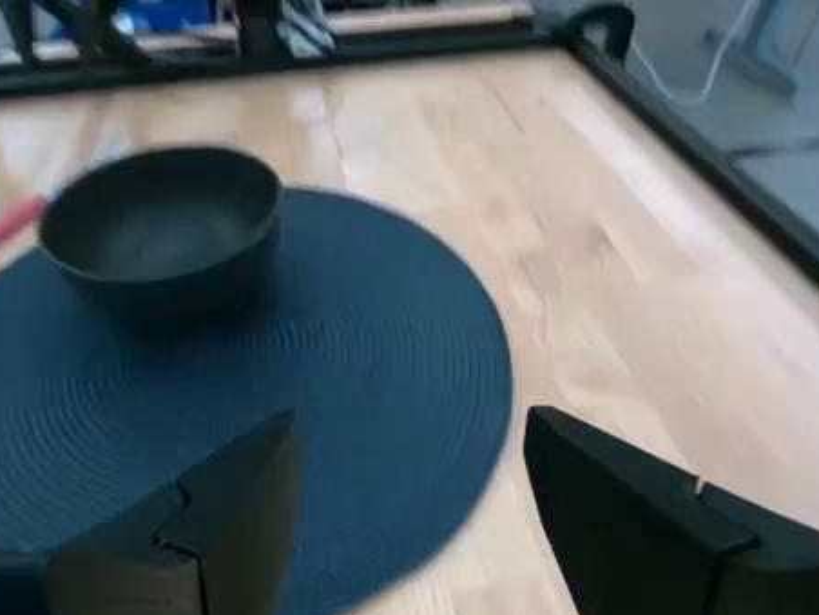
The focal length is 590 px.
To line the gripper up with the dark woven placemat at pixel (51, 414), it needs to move 189 mm left.
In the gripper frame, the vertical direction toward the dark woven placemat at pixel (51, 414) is down.
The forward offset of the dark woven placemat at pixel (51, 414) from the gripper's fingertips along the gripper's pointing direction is 206 mm.
